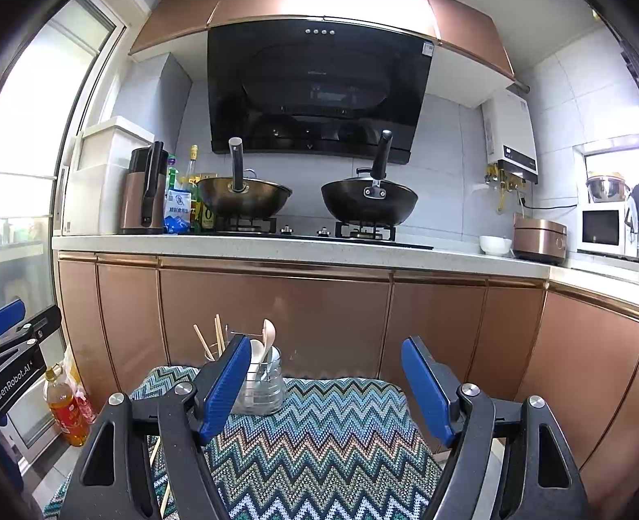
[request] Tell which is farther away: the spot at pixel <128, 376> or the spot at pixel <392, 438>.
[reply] spot at pixel <128, 376>
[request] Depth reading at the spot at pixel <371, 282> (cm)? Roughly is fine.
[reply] 55
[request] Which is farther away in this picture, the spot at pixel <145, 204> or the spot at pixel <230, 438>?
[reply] spot at pixel <145, 204>
